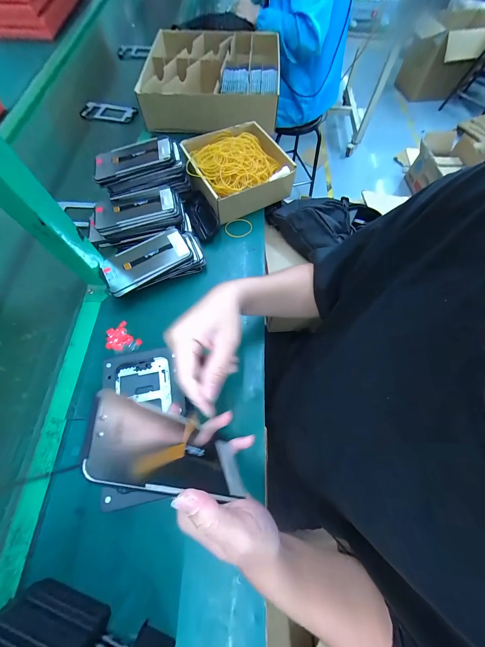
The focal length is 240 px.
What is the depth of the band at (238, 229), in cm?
52.4
